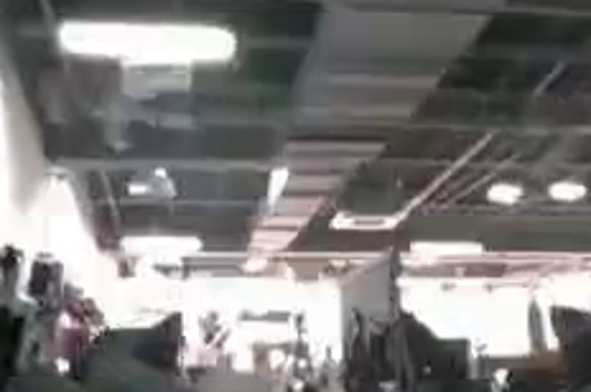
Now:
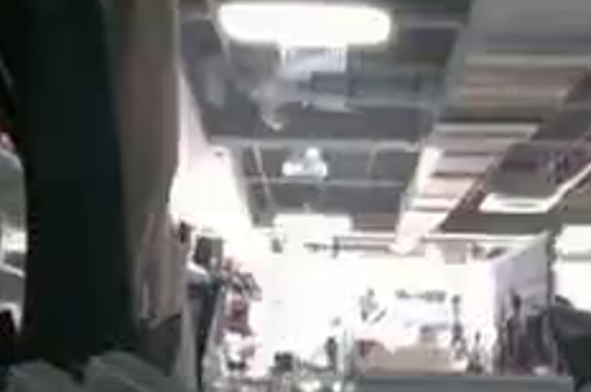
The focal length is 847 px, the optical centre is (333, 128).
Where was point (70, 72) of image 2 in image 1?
out of view
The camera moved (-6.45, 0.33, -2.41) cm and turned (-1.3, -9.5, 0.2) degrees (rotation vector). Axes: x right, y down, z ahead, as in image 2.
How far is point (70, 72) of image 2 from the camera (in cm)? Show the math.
Same point in image 1: out of view, so can't triangulate
Depth ≈ 37.7 cm
